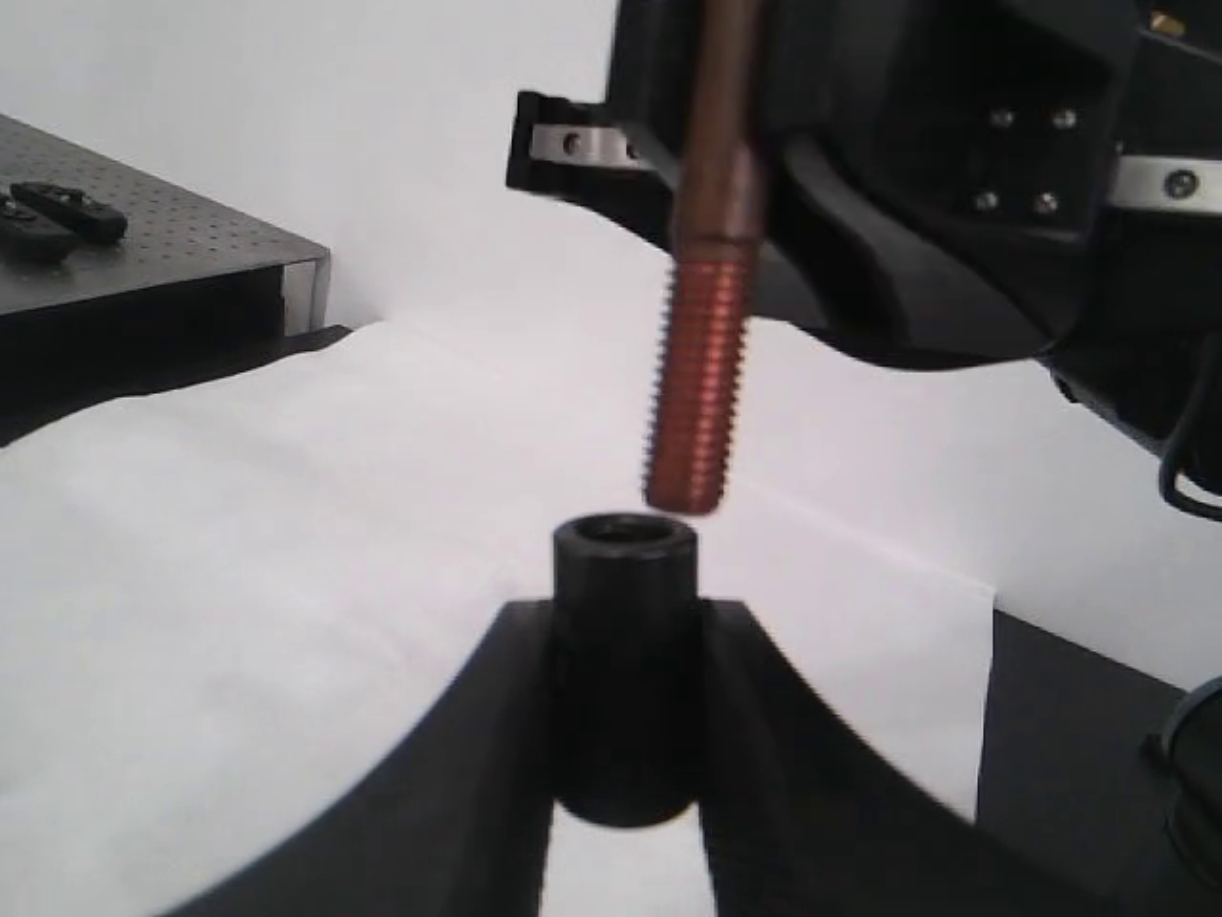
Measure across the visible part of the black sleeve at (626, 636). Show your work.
Actual size ≈ 3.5 cm
Edges: (626, 514), (626, 826)
Size in the image = 826 - 514 = 312 px
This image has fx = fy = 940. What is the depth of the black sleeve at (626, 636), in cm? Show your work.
Distance from the camera = focal length · actual size / size in the image = 940 · 3.5 / 312 = 10.5 cm
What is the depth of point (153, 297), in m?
0.705
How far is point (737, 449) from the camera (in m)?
0.764
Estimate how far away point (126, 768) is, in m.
0.387
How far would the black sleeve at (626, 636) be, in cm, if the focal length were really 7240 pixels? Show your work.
Distance from the camera = focal length · actual size / size in the image = 7240 · 3.5 / 312 = 81.2 cm
